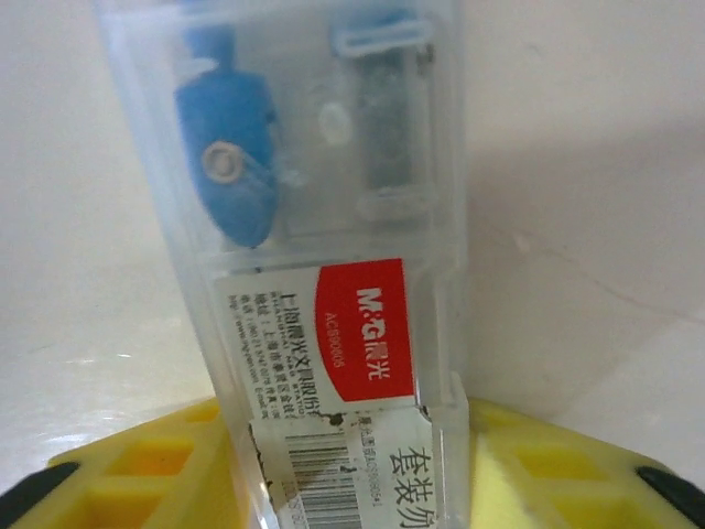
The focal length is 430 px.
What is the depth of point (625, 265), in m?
0.076
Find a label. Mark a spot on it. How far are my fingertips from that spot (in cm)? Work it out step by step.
Where the fingertips would meet: pixel (356, 419), depth ~ 9.4 cm
Label: pixel (348, 471), depth ~ 7.5 cm
Forward = object depth - fingertip depth = 7.5 - 9.4 = -1.9 cm
Right of the fingertips ~ -0.2 cm
Down from the fingertips ~ 0.2 cm
Distance = sqrt(forward**2 + right**2 + down**2) = sqrt((-1.9)**2 + (-0.2)**2 + 0.2**2) = 1.9 cm
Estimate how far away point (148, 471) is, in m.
0.073
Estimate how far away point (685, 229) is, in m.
0.073
